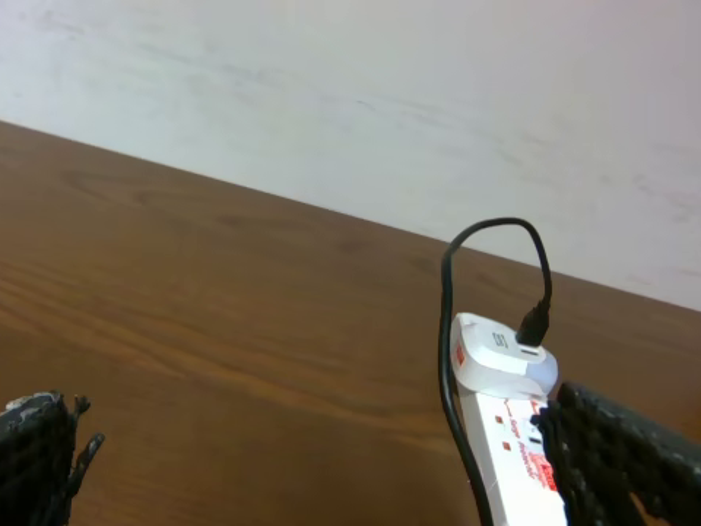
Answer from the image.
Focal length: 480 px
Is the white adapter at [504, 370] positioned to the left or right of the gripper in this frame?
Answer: Right.
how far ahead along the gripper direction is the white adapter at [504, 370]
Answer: Approx. 7.7 in.
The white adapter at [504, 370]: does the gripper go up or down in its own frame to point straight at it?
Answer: Down.
